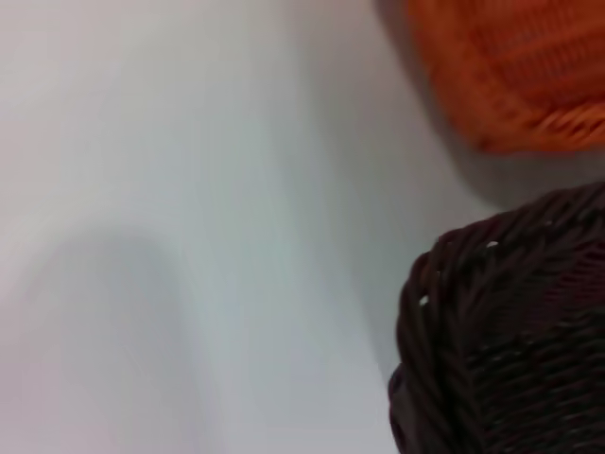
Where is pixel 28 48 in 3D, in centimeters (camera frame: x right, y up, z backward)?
(-14.3, 9.2, -29.5)

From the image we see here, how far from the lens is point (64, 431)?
266 mm

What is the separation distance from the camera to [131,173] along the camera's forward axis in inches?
11.41

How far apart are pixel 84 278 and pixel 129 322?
3.0 centimetres

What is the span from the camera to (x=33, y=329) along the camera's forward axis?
0.273 metres

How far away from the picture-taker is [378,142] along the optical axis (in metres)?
0.304

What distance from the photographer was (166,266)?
0.283 metres

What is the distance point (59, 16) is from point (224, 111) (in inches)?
3.86

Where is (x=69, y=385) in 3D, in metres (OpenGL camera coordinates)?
(-0.112, -0.073, -0.270)

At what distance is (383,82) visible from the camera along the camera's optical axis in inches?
12.24

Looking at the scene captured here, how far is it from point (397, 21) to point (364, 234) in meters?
0.122

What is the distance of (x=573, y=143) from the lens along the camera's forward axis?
26.7cm

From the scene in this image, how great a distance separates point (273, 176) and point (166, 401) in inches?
4.78

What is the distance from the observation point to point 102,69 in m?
0.297

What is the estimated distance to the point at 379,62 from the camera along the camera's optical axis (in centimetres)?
31.3

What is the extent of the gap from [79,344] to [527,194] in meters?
0.238

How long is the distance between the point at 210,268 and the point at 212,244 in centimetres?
1.2

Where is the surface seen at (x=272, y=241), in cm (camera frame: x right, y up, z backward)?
(-1.8, -0.7, -28.9)
